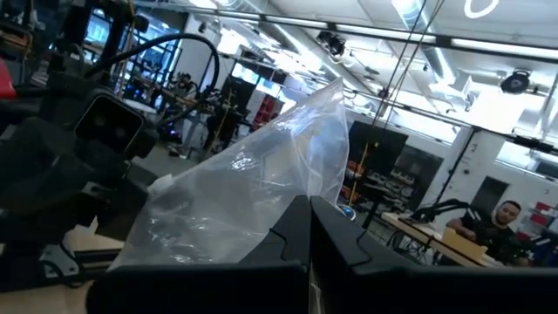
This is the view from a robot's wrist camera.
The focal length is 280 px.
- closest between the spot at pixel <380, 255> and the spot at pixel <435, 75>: the spot at pixel <380, 255>
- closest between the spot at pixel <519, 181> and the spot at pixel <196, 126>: the spot at pixel <519, 181>
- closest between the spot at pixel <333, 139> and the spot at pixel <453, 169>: the spot at pixel <333, 139>
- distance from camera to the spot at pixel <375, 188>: 2.62 m
